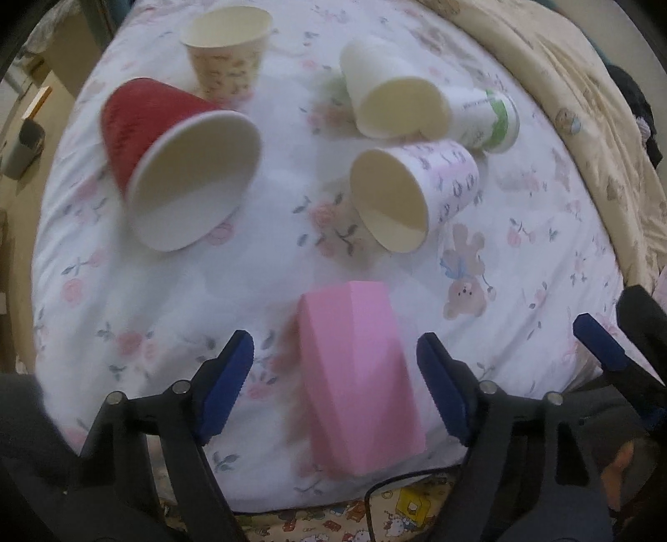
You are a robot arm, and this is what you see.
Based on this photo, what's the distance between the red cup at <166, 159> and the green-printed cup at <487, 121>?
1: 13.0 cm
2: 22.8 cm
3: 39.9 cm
2: 22.8 cm
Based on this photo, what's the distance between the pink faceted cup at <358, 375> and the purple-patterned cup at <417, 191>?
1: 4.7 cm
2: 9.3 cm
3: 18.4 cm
2: 9.3 cm
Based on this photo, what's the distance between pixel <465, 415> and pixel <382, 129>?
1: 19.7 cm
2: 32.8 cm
1: 19.7 cm
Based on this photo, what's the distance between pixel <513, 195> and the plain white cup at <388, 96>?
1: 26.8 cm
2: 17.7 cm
2: 17.7 cm
